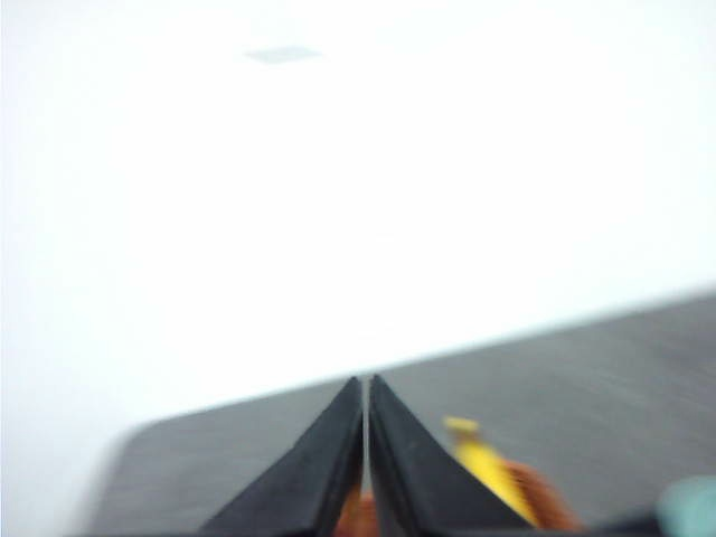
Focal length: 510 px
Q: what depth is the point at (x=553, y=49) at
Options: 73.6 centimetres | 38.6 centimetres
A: 73.6 centimetres
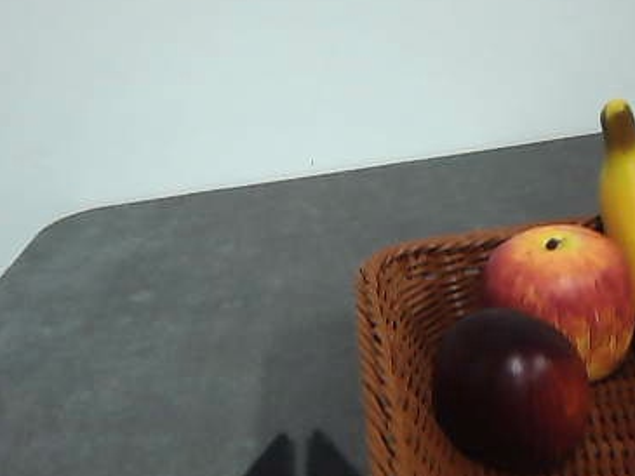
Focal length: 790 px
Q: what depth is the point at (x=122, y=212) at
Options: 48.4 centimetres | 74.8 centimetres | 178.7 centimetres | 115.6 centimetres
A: 74.8 centimetres
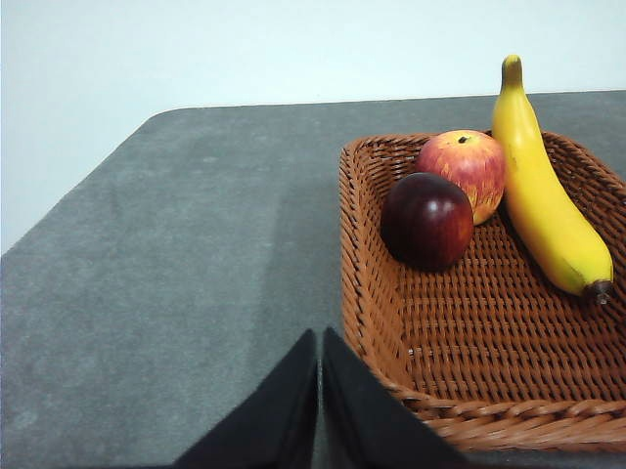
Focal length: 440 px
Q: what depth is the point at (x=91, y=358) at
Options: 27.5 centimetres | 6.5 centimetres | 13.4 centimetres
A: 27.5 centimetres
